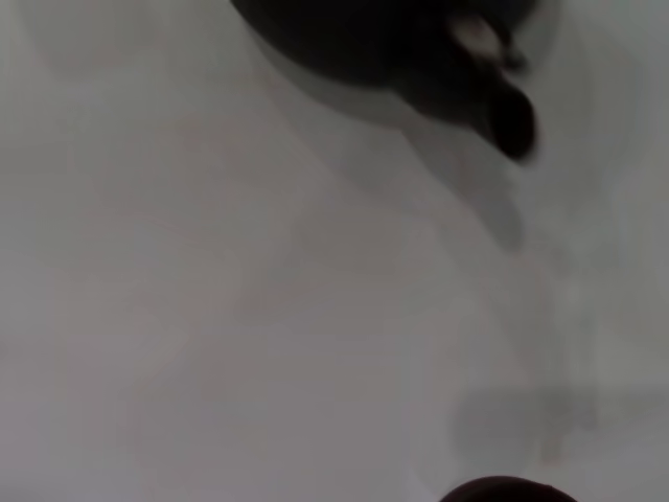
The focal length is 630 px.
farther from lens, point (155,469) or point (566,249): Point (566,249)
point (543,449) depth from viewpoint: 0.238 m
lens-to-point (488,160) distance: 0.261 m
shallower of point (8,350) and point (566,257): Point (8,350)
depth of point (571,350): 0.248 m
